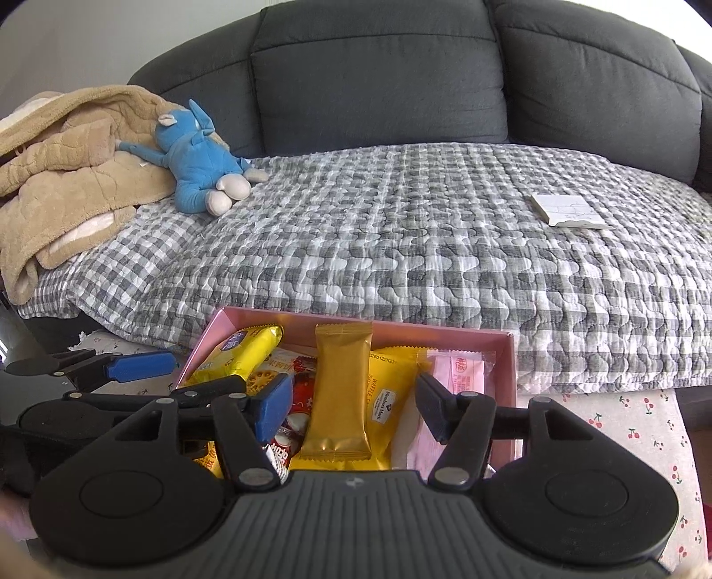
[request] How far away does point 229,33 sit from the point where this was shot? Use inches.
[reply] approx. 25.3 inches
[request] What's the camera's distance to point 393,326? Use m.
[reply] approx. 0.249 metres
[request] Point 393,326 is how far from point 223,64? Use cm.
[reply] approx. 84.3 centimetres
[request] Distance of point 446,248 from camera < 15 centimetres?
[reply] no
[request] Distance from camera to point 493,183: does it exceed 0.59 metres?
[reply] no
